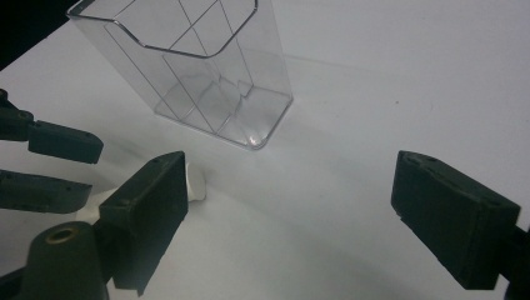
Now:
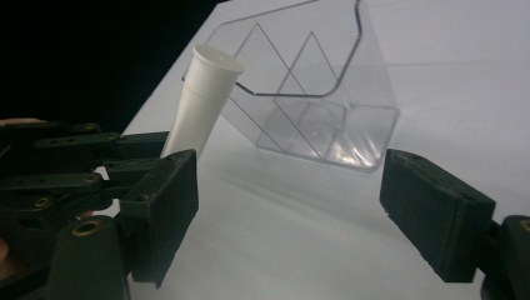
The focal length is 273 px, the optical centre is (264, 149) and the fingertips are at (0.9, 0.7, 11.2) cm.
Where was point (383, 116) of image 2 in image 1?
[277, 101]
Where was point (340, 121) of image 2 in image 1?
[236, 99]
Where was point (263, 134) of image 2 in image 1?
[162, 102]
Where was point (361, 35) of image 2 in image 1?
[257, 5]
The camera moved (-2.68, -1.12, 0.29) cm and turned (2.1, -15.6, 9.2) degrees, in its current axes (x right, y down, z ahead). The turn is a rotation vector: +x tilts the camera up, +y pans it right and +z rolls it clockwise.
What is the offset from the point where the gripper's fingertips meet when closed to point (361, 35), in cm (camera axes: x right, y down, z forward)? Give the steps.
In image 1: (257, 5)
Lens distortion: small
Corrected for the turn = (257, 5) rotated by (-2.1, 15.6, -9.2) degrees = (309, 12)
Disparity in x = 309 - 361 = -52 px
Pixels from centre = 309 - 264 = 45 px
Depth = (focal length * move right - pixels from centre * move ahead) / disparity = (273 * (-2.68) - 45 * 0.29) / (-52) = (-731.64 - 13.05) / (-52) = -744.69 / (-52) = 14.3 cm
Right of the camera = (x - centre x) * depth / focal length = (361 - 264) * 14.3 / 273 = 5.1 cm
Down from the camera = (y - centre y) * depth / focal length = (35 - 149) * 14.3 / 273 = -6.0 cm
From the fingertips = (right, down, depth) - fingertips = (5.1, -6.0, 14.3) - (0.9, 0.7, 11.2) = (4.2, -6.7, 3.1) cm
Between the fingers? no
